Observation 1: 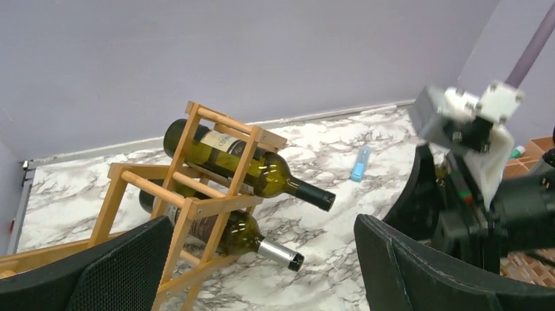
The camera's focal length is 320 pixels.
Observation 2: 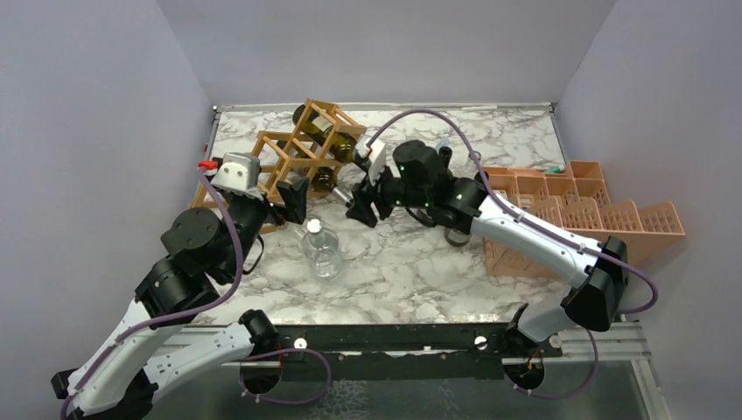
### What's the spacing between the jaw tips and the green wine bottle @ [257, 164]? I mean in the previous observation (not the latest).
about 13.8 in

